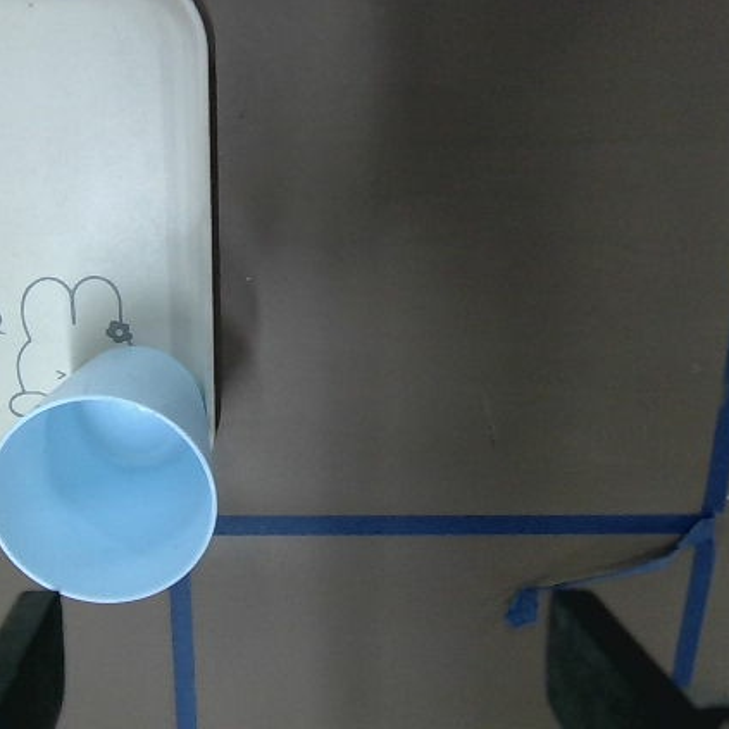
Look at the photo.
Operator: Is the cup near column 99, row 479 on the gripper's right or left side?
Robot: left
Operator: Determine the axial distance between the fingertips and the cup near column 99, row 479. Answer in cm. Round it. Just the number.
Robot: 16
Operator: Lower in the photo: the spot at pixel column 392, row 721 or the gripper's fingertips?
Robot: the spot at pixel column 392, row 721
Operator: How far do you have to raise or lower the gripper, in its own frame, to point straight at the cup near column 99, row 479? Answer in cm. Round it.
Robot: down: 3
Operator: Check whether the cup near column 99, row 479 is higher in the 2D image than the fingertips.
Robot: yes
